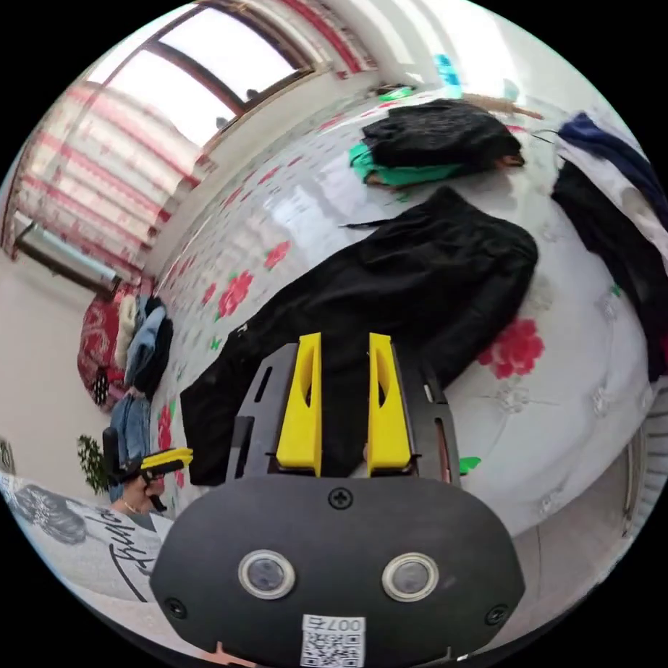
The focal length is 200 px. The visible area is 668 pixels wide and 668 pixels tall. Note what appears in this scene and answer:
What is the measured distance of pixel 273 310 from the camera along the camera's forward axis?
335 millimetres

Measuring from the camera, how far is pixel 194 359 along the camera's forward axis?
50.3 cm

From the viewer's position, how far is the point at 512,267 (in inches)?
5.64

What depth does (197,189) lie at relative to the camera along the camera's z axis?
116.3 centimetres

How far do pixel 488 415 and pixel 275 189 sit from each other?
3.012 feet

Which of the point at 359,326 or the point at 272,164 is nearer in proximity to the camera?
the point at 359,326

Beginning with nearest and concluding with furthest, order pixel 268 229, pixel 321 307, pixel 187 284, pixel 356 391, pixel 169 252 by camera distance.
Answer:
pixel 356 391 < pixel 321 307 < pixel 268 229 < pixel 187 284 < pixel 169 252

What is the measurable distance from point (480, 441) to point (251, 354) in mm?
341

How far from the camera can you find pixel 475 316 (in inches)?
6.38

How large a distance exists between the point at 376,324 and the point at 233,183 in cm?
176.2

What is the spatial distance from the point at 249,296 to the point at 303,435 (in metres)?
0.442

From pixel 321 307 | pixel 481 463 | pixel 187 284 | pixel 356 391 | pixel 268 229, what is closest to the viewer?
pixel 481 463

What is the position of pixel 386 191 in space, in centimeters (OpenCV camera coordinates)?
(10.3, -28.4, 34.4)

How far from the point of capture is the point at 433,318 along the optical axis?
0.197 meters

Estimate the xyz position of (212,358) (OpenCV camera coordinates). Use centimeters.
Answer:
(-29.6, 5.7, 44.3)

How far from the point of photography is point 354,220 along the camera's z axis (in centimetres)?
35.8

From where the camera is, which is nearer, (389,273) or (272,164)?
(389,273)

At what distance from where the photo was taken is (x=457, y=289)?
0.578ft

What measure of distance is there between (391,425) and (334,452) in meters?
0.181

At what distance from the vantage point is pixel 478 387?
0.171m

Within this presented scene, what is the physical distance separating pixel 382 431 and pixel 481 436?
16.6 centimetres

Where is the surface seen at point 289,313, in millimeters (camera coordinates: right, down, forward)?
(-70, -34, 317)

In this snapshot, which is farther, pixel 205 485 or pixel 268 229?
pixel 268 229
